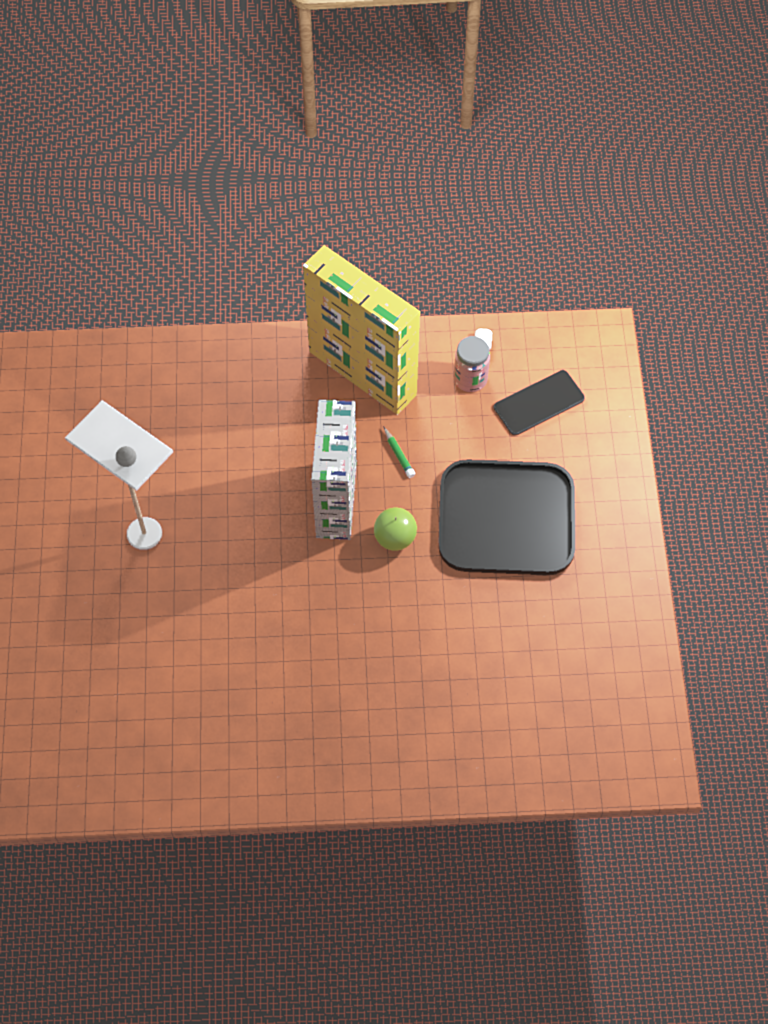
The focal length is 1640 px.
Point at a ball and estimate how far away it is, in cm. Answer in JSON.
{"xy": [125, 456], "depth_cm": 249.4}
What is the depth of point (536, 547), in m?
2.809
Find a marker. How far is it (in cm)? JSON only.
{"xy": [399, 454], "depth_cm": 288.0}
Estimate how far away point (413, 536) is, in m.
2.775
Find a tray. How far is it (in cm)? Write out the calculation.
Location: (507, 517)
Edge pixels: (439, 514), (574, 519)
Size in pixels = √((574 - 439)² + (519 - 514)²) = 135 px
Physical size ≈ 23.3 cm
Depth = focal length × physical size / size in pixels = 1640 × 23.3 / 135 = 283.1 cm
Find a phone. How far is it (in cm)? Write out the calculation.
Location: (539, 402)
Edge pixels: (502, 420), (575, 384)
Size in pixels = √((575 - 502)² + (420 - 384)²) = 81 px
Physical size ≈ 15.3 cm
Depth = focal length × physical size / size in pixels = 1640 × 15.3 / 81 = 309.8 cm
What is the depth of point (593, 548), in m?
2.812
